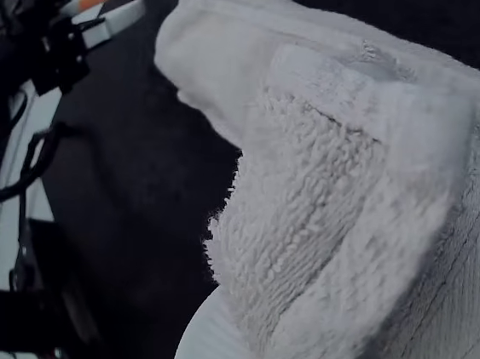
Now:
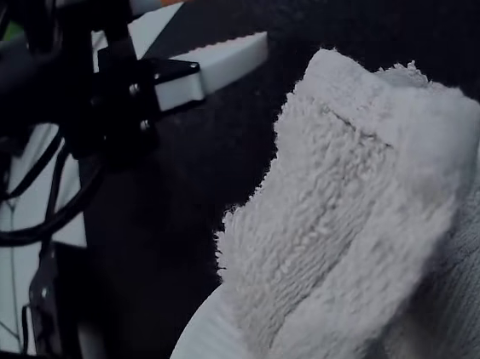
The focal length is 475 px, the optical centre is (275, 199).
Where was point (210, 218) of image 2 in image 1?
[131, 132]
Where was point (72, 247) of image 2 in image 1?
[42, 222]
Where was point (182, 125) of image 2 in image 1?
[107, 93]
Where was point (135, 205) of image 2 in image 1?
[84, 162]
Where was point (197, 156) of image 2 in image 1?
[119, 103]
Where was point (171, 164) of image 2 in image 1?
[104, 119]
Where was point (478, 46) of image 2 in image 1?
out of view
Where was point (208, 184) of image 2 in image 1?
[128, 114]
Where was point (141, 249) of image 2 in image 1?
[92, 186]
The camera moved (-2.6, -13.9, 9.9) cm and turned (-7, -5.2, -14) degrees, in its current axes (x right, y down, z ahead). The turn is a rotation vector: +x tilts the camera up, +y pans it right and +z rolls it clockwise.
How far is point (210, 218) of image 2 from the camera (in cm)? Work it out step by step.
In image 1: (131, 132)
Lens distortion: too large to triangulate
Estimated depth ≈ 28.1 cm
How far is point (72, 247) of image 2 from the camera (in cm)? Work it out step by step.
In image 1: (42, 222)
Lens distortion: too large to triangulate
Estimated depth ≈ 39.7 cm
